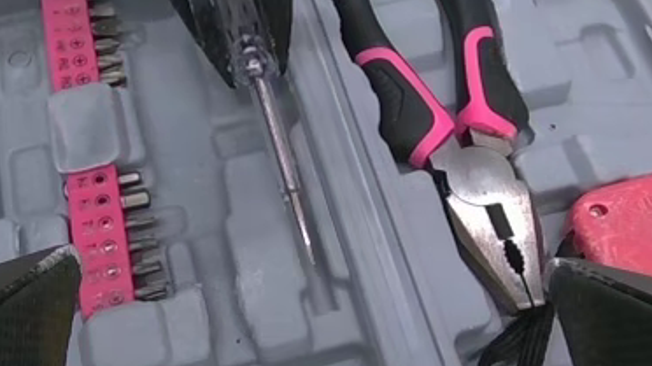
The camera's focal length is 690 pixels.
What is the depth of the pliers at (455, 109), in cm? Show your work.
Actual size ~ 4.7 cm
Endpoints: (383, 137), (515, 86)
Apparent size = sqrt((515 - 383)**2 + (137 - 86)**2) = 142 px
Distance from the camera = focal length * actual size / apparent size = 690 * 4.7 / 142 = 22.8 cm
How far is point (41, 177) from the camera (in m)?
0.23
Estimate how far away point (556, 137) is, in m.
0.22
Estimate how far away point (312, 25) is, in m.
0.23
